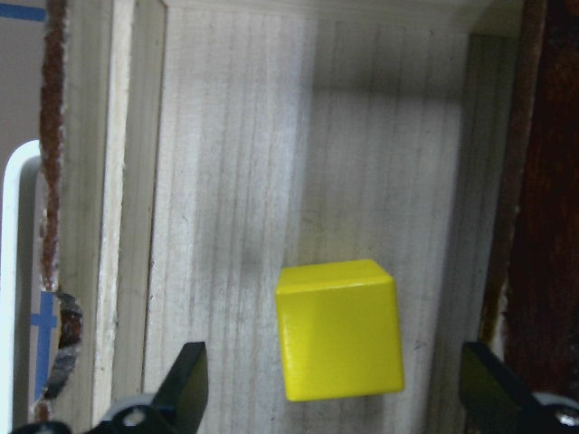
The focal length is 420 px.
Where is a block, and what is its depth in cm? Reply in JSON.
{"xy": [339, 330], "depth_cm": 17.1}
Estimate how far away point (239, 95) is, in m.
0.21
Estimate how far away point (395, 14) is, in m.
0.20
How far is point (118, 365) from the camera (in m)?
0.19
